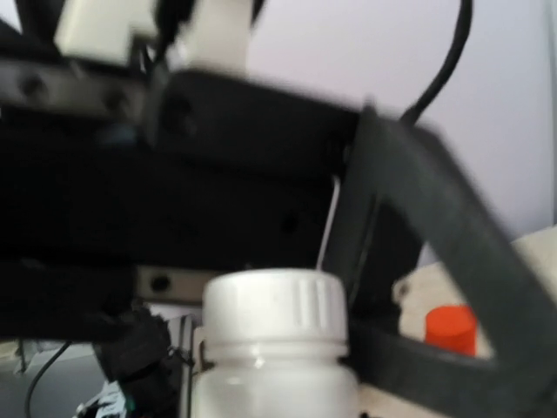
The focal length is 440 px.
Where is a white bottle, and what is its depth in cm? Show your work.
Position in the image: (275, 322)
Endpoints: (205, 343), (345, 343)
Span in pixels = 345 - 205 = 140 px
Real span: about 2.6 cm
Depth = focal length * real span / span in pixels = 440 * 2.6 / 140 = 8.2 cm
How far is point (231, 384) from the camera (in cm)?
7.4
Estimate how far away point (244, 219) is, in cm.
10.7
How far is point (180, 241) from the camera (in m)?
0.103
